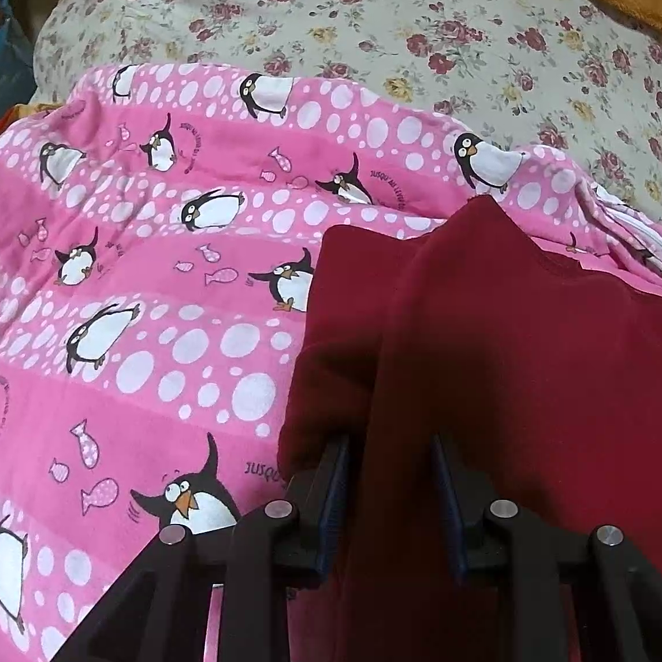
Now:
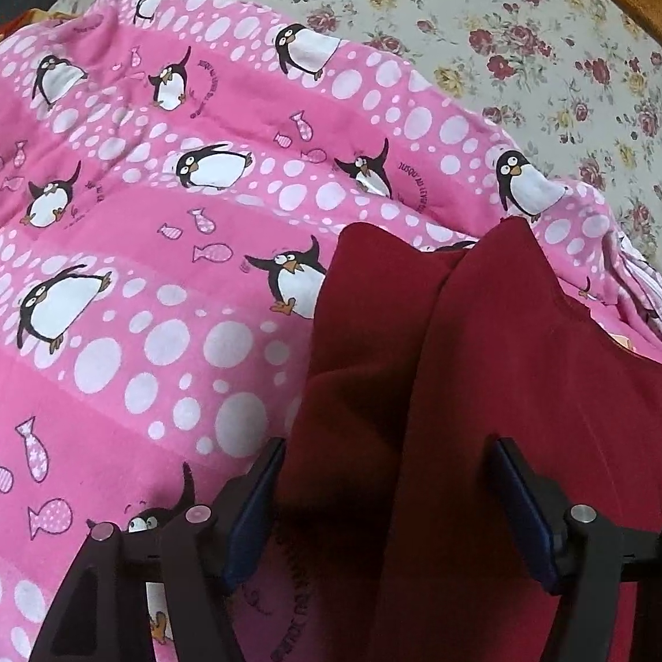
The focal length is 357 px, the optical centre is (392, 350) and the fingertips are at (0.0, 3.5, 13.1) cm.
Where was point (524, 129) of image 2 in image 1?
[476, 112]
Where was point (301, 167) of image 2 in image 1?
[287, 195]
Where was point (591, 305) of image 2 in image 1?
[582, 258]
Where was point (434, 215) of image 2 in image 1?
[414, 209]
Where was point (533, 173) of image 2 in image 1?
[488, 148]
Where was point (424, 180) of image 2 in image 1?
[396, 181]
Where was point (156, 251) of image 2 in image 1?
[174, 283]
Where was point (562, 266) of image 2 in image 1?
[542, 227]
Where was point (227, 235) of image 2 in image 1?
[232, 260]
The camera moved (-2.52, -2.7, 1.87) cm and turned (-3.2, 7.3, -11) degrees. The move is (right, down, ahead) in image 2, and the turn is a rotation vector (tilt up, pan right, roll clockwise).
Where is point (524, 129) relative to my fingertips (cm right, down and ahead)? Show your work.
In image 1: (476, 112)
Lens distortion: noticeable, but triangulation still works here
Corrected for the turn = (476, 112) rotated by (3.2, -7.3, 11) degrees = (477, 107)
Shift in x = 477 - 524 = -47 px
Pixels from centre = 477 - 392 = 85 px
Depth = (focal length · move right - pixels from centre · move ahead) / shift = (357 · (-2.52) - 85 · 1.87) / (-47) = (-899.64 - 158.95) / (-47) = -1058.59 / (-47) = 22.5 cm
Right of the camera ≈ 10.3 cm
Down from the camera ≈ -17.3 cm
Offset = (right, down, depth) - fingertips = (10.3, -17.3, 22.5) - (0.0, 3.5, 13.1) = (10.3, -20.8, 9.4) cm
Between the fingers? no
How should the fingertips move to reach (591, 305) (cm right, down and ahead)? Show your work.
In image 1: (582, 258)
Lens distortion: noticeable, but triangulation still works here
Corrected for the turn = (582, 258) rotated by (3.2, -7.3, 11) degrees = (544, 275)
Shift in x = 544 - 591 = -47 px
Pixels from centre = 544 - 392 = 152 px
Depth = (focal length · move right - pixels from centre · move ahead) / shift = (357 · (-2.52) - 152 · 1.87) / (-47) = (-899.64 - 284.24) / (-47) = -1183.88 / (-47) = 25.2 cm
Right of the camera ≈ 16.0 cm
Down from the camera ≈ -3.6 cm
Offset = (right, down, depth) - fingertips = (16.0, -3.6, 25.2) - (0.0, 3.5, 13.1) = (16.0, -7.1, 12.1) cm
Between the fingers? no
